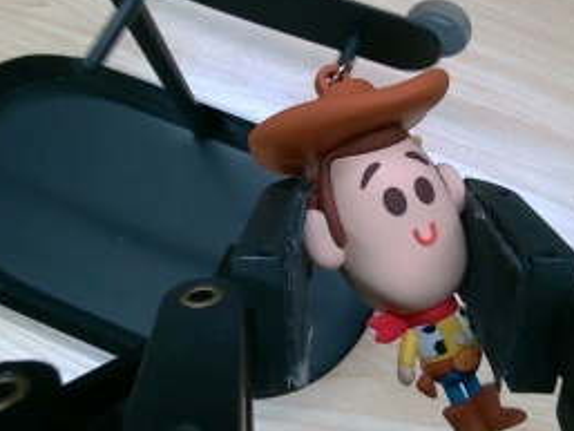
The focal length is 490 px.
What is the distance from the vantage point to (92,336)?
304 mm

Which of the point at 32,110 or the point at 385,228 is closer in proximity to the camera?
the point at 385,228

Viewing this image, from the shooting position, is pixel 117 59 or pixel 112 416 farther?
pixel 117 59

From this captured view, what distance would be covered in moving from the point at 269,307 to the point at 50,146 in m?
0.311

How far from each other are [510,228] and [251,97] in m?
0.281

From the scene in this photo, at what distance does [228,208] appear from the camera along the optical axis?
32.2 cm

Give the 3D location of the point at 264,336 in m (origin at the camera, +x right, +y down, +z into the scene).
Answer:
(-0.003, 0.019, 0.079)

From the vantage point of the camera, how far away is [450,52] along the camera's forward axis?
33.3 cm

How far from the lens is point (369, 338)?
0.977ft

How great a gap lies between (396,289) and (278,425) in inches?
9.19

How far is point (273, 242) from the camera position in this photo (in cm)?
7.9

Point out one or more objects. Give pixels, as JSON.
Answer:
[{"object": "hanger stand", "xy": [240, 1]}]

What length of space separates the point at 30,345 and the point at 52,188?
9.8 cm

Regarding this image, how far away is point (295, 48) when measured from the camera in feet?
1.130

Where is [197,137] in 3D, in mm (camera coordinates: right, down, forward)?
(-58, -52, 331)

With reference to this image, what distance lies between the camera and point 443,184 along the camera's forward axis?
0.093m

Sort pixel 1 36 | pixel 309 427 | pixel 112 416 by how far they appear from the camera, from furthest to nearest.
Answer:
1. pixel 1 36
2. pixel 309 427
3. pixel 112 416

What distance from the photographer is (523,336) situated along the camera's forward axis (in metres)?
0.074
